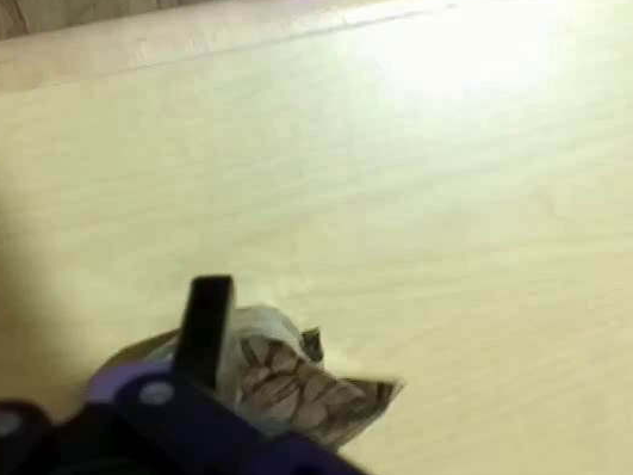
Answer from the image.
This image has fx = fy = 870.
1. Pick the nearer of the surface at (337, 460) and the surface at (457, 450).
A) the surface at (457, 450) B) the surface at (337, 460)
B
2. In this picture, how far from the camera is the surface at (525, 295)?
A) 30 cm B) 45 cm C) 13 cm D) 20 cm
B
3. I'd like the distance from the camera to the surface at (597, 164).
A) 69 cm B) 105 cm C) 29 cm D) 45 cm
D
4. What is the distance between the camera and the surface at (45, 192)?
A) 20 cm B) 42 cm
B
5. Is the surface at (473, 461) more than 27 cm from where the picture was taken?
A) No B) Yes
B
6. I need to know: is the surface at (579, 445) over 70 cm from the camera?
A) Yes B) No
B
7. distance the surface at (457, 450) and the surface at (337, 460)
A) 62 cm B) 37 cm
B
